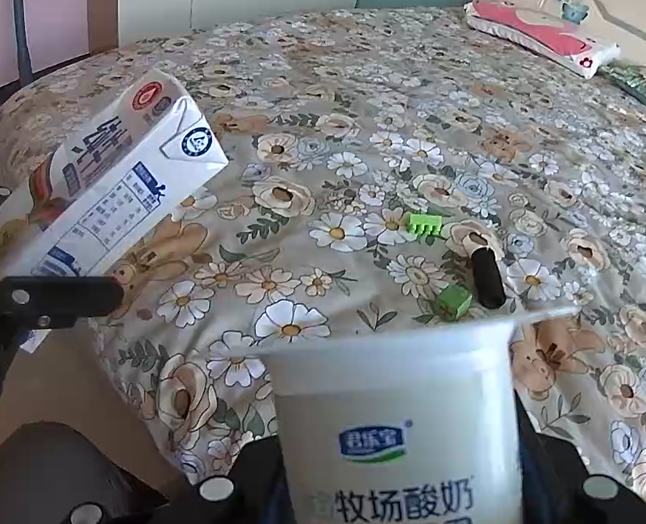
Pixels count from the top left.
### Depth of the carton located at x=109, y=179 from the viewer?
14.7 cm.

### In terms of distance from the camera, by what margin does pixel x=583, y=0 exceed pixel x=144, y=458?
74.7 cm.

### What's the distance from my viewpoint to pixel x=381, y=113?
84.3 cm.

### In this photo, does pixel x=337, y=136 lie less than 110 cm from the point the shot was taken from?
Yes.

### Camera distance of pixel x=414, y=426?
6.4 cm.

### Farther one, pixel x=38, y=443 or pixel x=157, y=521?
Pixel x=38, y=443.

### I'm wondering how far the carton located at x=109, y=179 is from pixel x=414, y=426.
13.3 cm.

